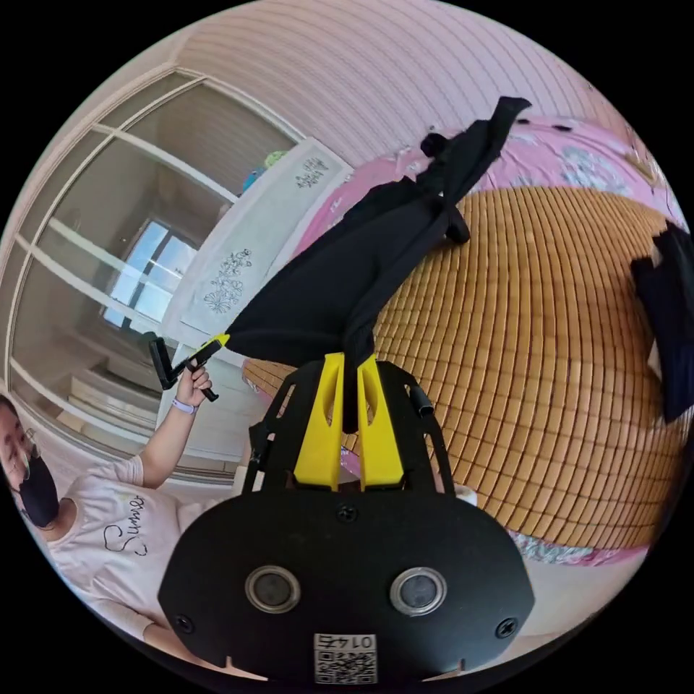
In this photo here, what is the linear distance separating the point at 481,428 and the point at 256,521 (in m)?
0.337

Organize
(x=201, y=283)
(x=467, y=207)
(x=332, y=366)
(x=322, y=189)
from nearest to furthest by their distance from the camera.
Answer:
1. (x=332, y=366)
2. (x=467, y=207)
3. (x=201, y=283)
4. (x=322, y=189)

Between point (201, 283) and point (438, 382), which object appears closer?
point (438, 382)

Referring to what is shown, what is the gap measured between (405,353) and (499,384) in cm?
19.9

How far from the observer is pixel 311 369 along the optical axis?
101 millimetres

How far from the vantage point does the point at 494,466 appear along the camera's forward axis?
0.227m

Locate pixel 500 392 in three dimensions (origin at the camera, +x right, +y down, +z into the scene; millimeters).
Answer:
(248, 62, 267)

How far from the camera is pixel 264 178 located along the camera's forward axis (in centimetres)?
97.0

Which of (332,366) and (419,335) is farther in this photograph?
(419,335)

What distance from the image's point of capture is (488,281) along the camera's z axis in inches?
13.64

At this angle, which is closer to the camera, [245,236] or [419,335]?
[419,335]

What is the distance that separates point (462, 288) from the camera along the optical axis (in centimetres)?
38.3

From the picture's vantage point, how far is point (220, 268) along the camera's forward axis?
0.947 metres

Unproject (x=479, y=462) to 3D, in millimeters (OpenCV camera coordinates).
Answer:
(206, 166, 246)

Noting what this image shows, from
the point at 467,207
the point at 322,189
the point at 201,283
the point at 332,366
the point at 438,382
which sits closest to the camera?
the point at 332,366

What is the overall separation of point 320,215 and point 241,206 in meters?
0.535

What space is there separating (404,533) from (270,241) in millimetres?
1368

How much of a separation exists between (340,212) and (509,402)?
1.244 m

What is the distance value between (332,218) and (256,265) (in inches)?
21.46

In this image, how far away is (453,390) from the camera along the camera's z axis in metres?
0.323

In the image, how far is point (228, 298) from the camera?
1001mm

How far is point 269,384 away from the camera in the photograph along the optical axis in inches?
30.08

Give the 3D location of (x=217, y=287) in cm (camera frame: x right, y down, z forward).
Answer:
(-71.8, -37.1, 95.5)
